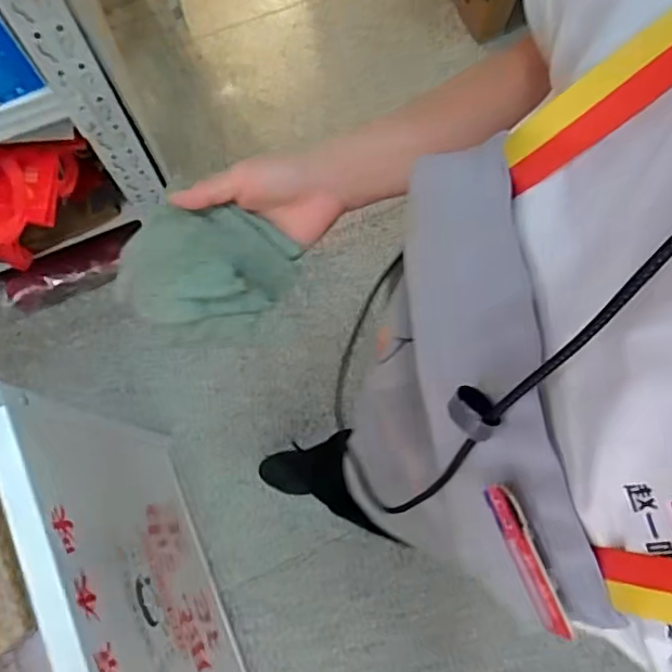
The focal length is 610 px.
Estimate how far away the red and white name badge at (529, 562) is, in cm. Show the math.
Edge pixels: (496, 485), (564, 639)
Physical span ~ 8.0 cm
Span in pixels = sqrt((564 - 496)**2 + (639 - 485)**2) = 168 px
Depth = focal length * physical span / span in pixels = 610 * 8.0 / 168 = 29.0 cm
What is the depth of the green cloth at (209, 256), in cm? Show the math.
Edge pixels: (119, 263), (296, 266)
Physical span ~ 13.2 cm
Span in pixels = sqrt((296 - 119)**2 + (266 - 263)**2) = 177 px
Depth = focal length * physical span / span in pixels = 610 * 13.2 / 177 = 45.5 cm
